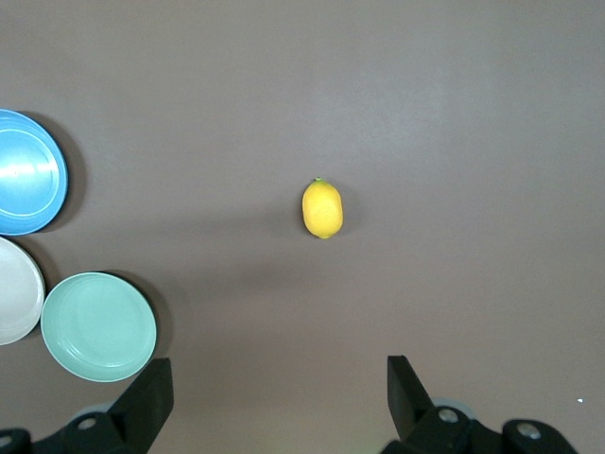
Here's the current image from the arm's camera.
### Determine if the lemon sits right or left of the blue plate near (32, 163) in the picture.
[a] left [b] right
b

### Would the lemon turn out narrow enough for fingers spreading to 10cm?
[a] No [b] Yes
b

